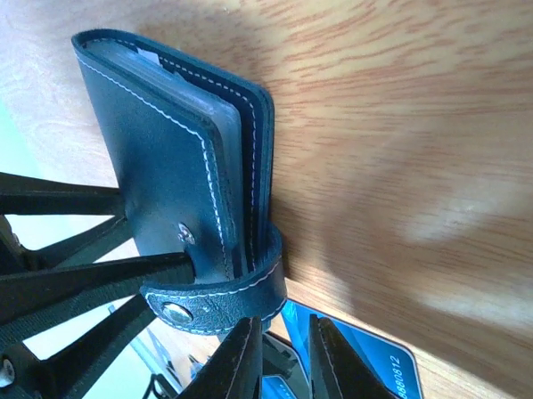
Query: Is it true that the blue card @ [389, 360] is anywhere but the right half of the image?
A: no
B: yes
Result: A
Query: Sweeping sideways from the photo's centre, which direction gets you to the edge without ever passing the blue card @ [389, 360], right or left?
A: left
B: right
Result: A
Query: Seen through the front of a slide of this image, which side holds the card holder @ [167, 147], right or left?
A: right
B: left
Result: B
